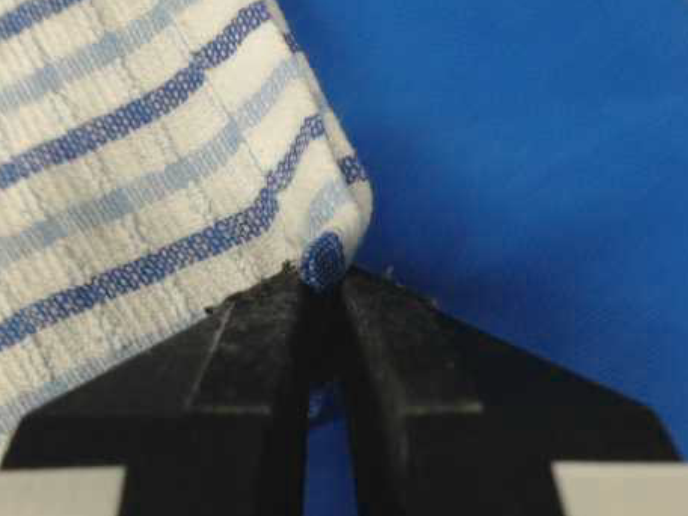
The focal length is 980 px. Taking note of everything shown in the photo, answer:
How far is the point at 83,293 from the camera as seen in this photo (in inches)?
6.86

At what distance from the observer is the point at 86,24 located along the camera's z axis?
18.1 cm

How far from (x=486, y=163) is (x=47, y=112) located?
8.3cm

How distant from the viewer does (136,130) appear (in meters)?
0.179

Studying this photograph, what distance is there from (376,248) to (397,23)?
46 mm

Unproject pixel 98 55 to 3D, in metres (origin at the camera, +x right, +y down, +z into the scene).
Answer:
(-0.046, -0.038, 0.181)

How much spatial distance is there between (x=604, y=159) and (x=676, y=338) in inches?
1.43

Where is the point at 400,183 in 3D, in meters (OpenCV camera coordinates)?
(0.011, -0.014, 0.186)

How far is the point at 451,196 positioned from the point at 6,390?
0.291ft

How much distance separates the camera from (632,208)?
188 millimetres

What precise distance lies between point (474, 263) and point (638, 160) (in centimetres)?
3.8

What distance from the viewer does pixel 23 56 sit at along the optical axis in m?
0.180

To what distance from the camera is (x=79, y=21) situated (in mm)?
181

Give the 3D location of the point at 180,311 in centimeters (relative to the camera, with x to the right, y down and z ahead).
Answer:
(-2.9, 1.0, 17.5)

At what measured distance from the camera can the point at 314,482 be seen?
175 millimetres

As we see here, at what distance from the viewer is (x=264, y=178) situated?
177 millimetres

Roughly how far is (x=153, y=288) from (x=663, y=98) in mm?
104

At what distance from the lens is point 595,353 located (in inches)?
7.09
